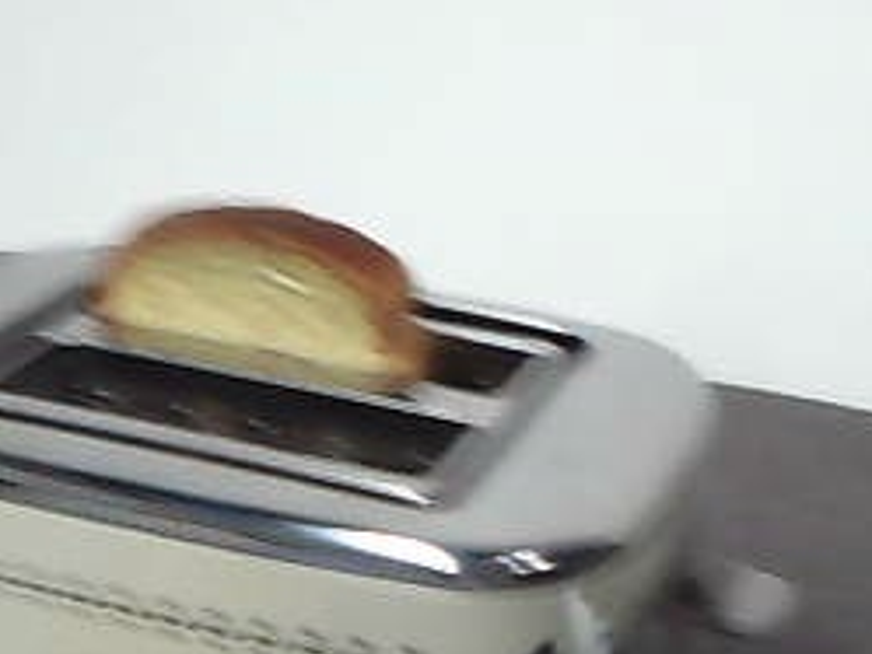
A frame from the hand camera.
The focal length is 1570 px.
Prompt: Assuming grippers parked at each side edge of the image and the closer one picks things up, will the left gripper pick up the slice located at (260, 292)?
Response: yes

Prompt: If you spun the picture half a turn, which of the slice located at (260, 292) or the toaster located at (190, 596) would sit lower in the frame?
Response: the slice

